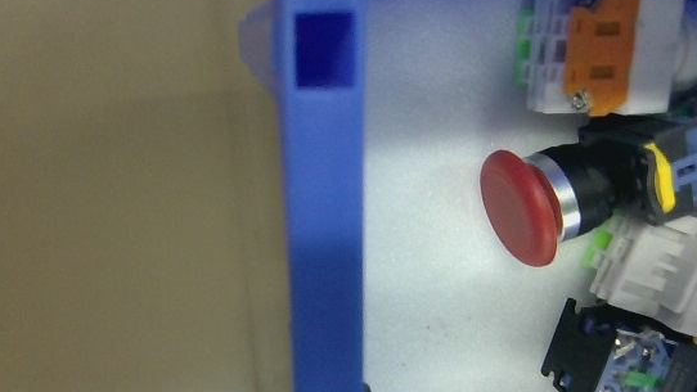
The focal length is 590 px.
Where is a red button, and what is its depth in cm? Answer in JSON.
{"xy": [521, 203], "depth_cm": 25.7}
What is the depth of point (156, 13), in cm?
28.5
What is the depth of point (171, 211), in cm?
31.3
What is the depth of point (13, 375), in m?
0.337
